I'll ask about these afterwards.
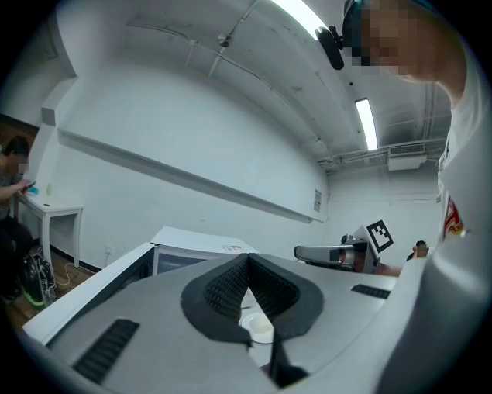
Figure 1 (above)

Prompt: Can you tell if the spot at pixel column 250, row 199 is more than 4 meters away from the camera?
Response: no

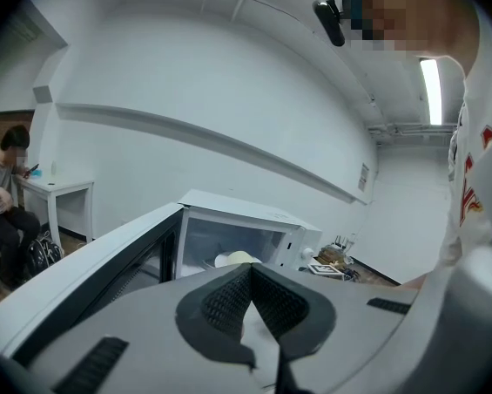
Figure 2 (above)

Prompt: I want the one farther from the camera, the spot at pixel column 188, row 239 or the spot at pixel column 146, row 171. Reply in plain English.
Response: That's the spot at pixel column 146, row 171.

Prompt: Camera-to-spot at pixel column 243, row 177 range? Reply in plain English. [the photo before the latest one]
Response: The depth is 1.61 meters.

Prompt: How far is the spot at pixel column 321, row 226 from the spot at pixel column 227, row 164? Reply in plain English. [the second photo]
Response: Straight line: 1.95 meters.

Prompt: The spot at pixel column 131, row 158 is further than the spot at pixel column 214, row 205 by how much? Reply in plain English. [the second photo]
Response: Around 0.69 meters deeper.

